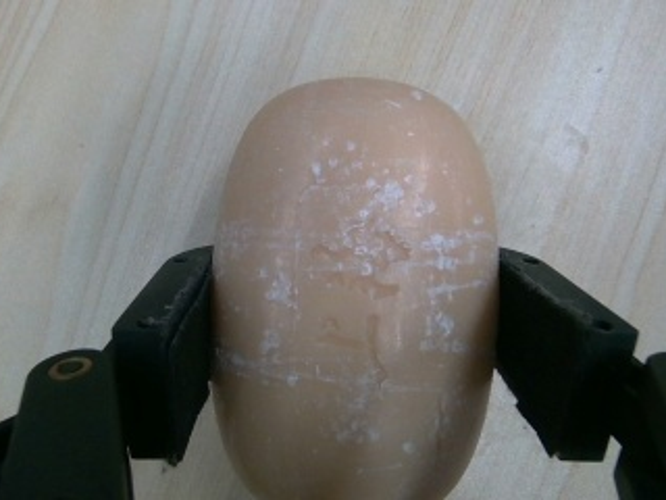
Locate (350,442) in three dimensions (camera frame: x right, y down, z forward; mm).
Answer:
(3, 31, 73)

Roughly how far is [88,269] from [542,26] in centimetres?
14.7

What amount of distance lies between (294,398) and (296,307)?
0.015m

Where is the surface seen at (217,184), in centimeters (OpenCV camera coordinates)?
(-3.3, -1.9, 12.8)

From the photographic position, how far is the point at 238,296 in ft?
0.253

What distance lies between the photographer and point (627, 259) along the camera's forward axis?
5.02 inches

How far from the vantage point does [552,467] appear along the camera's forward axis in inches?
4.99

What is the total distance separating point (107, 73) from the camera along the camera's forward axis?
0.422 ft

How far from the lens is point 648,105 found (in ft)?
0.421

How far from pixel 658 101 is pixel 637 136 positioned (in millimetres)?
11

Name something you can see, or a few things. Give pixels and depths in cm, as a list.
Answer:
- wooden table (26, 126): 12.8 cm

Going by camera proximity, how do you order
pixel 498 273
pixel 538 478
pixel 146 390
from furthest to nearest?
1. pixel 538 478
2. pixel 498 273
3. pixel 146 390

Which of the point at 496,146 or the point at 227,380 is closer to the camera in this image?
the point at 227,380

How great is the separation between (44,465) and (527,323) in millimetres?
75

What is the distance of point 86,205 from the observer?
12.8 centimetres

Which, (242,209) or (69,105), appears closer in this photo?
(242,209)

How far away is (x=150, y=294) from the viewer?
0.074 metres

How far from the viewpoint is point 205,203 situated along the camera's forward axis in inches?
5.04
